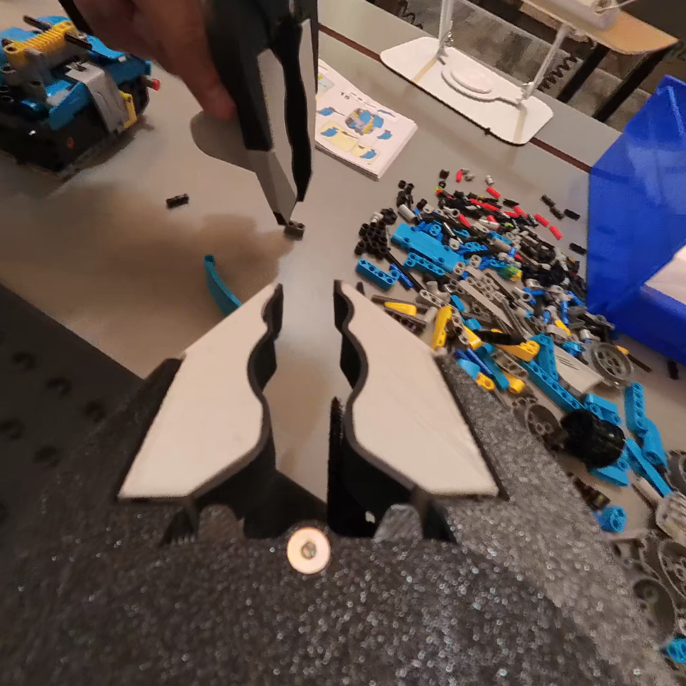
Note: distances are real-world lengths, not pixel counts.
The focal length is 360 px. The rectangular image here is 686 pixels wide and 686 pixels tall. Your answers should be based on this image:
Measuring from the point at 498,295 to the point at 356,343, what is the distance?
23.1cm

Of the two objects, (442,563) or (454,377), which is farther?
(454,377)

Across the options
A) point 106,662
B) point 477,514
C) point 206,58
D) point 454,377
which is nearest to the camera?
point 106,662

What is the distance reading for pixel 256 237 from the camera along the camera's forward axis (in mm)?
258

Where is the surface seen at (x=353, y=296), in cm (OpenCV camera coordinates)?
(0.3, -1.6, 12.2)

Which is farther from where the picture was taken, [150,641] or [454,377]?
[454,377]

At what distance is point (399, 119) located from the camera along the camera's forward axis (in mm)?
395

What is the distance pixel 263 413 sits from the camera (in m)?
0.078

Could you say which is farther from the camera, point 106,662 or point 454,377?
point 454,377

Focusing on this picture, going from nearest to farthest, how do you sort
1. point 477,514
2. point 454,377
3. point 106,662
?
point 106,662 → point 477,514 → point 454,377

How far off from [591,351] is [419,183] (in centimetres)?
20.6

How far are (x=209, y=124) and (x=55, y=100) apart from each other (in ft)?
0.393

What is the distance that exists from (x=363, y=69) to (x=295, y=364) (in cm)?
42.3

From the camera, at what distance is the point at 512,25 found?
2.916 m

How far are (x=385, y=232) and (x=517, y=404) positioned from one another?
16.0 cm

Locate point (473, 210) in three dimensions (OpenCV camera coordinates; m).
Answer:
(0.122, -0.126, 0.343)

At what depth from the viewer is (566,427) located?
0.816 feet

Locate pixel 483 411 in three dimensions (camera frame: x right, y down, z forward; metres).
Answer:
(0.030, 0.015, 0.082)

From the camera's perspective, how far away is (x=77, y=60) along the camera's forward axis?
0.728 feet

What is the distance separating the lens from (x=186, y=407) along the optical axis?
7.8cm

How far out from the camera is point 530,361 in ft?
0.876

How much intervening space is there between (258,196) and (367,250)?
0.322 ft

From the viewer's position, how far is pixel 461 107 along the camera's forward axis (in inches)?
17.68
